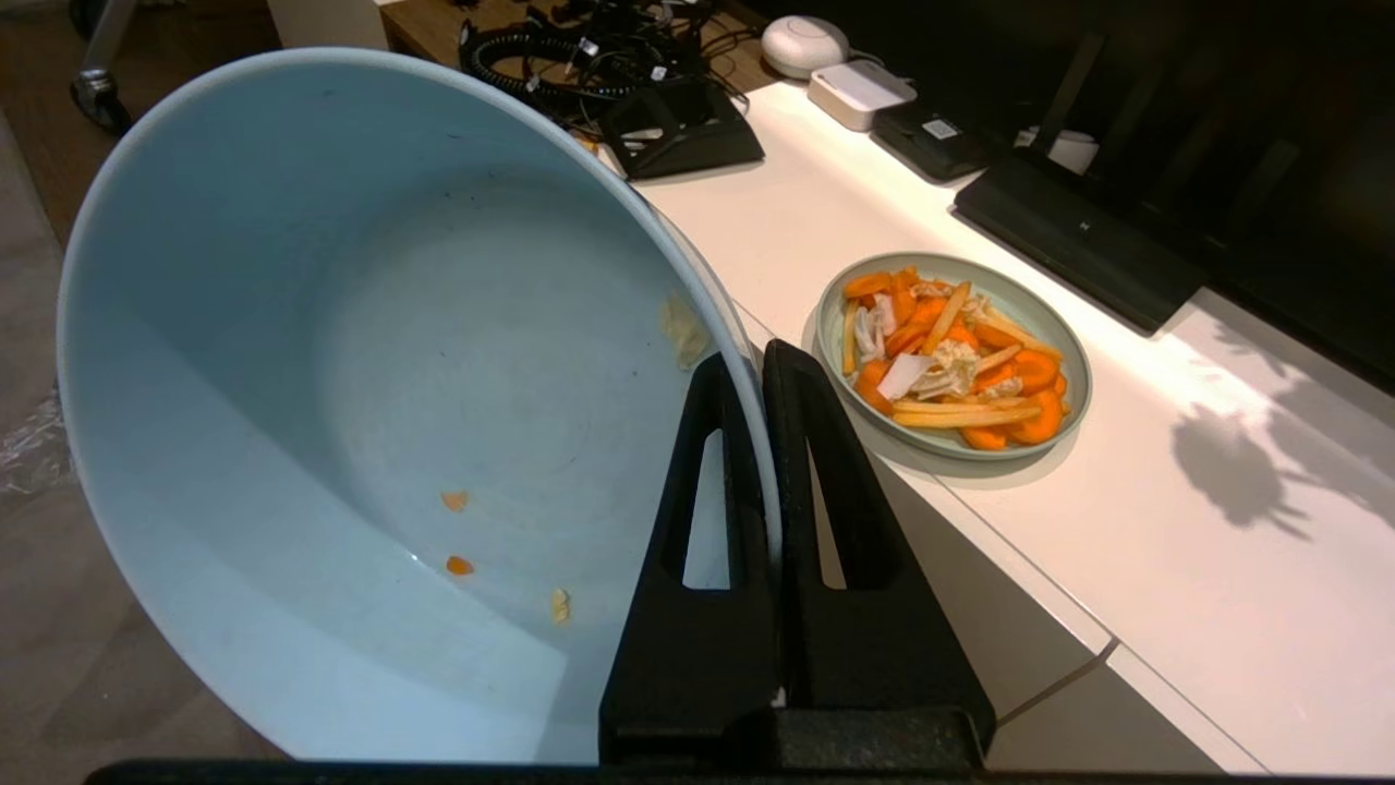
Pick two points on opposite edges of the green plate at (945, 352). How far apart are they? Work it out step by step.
True span ≈ 19.8 cm
Opposite edges: (831, 283), (1073, 429)
Span in the image = √((1073 − 831)² + (429 − 283)²) = 283 px
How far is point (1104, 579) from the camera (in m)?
0.43
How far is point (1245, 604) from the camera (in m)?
0.42
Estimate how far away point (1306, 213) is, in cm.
55.2
